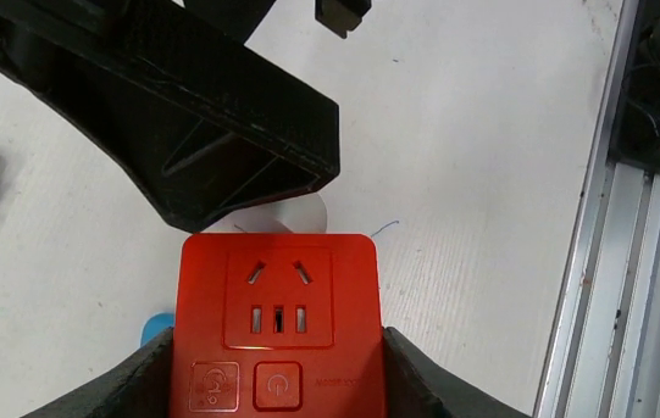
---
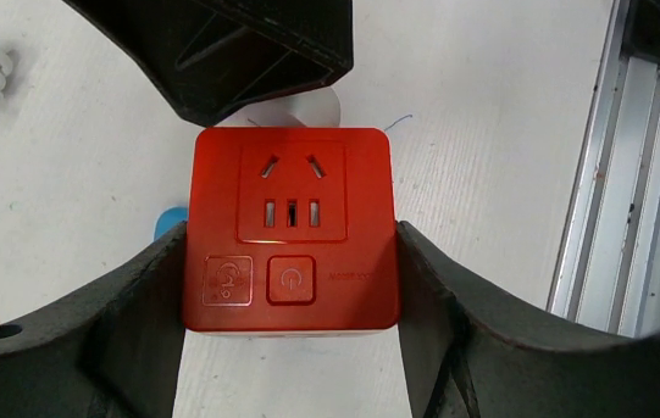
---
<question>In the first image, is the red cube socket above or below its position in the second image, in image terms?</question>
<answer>below</answer>
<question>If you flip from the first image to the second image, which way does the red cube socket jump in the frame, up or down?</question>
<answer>up</answer>
